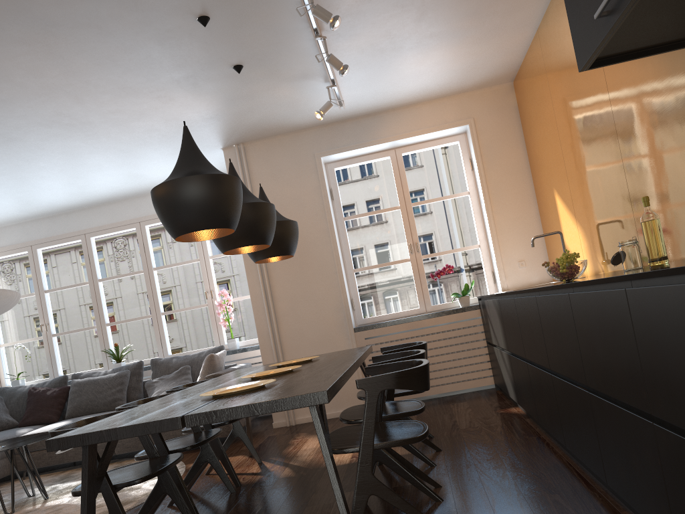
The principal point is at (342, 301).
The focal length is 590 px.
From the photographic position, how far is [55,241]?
703cm

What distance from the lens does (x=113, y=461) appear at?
553cm

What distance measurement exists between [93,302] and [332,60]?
4503mm

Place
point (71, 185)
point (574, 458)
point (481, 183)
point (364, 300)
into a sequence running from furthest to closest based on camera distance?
point (364, 300) → point (71, 185) → point (481, 183) → point (574, 458)

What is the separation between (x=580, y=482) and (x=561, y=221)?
271cm

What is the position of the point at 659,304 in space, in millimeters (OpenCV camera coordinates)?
(823, 9, 1537)

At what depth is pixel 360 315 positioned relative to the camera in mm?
5893

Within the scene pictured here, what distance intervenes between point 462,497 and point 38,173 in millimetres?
4872

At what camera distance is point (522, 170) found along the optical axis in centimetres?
551

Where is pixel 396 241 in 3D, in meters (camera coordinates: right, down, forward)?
(5.14, -5.75, 56.45)

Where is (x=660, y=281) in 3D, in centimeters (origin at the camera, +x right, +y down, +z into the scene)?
(83, -5, 155)

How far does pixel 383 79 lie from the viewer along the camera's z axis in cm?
486

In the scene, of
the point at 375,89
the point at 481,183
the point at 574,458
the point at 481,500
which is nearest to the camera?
the point at 481,500

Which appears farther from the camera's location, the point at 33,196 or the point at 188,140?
the point at 33,196

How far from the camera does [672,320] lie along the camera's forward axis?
148 centimetres

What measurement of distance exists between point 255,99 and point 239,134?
2.64ft

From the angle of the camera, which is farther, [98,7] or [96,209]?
[96,209]

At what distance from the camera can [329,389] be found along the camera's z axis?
2.16 metres

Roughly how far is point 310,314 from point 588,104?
10.0 feet

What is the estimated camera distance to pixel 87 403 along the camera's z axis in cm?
603

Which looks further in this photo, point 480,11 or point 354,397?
point 354,397

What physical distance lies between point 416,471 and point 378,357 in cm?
73

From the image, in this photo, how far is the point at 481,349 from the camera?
217 inches
